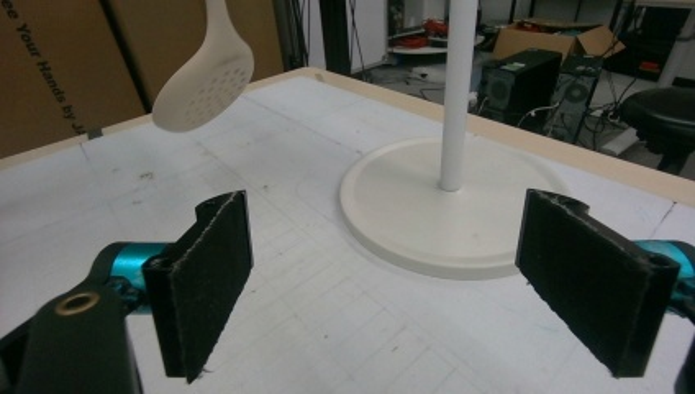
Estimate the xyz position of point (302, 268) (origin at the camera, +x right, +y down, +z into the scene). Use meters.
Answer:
(-0.034, 0.055, 0.277)

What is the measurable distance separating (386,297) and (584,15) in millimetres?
3657

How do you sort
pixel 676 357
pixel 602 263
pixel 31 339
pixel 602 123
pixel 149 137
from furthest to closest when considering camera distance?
pixel 602 123 → pixel 149 137 → pixel 676 357 → pixel 602 263 → pixel 31 339

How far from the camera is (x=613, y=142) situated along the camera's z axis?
1.706m

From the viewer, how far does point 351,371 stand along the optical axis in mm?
205

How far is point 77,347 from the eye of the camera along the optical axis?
1.88 inches

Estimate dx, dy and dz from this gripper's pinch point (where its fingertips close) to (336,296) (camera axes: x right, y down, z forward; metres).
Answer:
(-0.016, 0.061, 0.140)

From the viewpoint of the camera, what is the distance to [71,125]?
1.615 metres

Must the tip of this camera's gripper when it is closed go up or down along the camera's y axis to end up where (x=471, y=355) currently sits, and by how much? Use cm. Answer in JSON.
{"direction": "down", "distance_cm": 8.4}

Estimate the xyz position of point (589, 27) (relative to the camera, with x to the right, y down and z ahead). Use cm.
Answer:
(170.7, -119.7, 247.6)

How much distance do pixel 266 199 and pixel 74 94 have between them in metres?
1.719

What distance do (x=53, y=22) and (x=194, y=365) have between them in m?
1.939

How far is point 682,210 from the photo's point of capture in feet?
0.996

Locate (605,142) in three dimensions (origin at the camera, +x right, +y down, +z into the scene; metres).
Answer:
(1.278, -0.274, 1.737)

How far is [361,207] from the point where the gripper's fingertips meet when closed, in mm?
204

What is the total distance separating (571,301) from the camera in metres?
0.079

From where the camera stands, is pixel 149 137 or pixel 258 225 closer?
pixel 258 225

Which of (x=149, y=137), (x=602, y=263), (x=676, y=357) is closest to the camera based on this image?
(x=602, y=263)

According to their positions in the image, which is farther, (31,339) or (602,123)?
(602,123)

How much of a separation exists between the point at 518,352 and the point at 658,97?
1.113 m

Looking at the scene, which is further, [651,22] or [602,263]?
[651,22]

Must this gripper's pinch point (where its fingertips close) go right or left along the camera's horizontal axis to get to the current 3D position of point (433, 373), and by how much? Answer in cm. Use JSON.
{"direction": "right", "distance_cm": 4.0}

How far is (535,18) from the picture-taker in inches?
121.27

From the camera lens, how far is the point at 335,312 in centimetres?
24.1

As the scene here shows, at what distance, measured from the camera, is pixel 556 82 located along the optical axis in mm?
1638

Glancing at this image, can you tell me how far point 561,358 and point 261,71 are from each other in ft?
6.846

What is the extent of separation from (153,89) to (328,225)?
1.773 meters
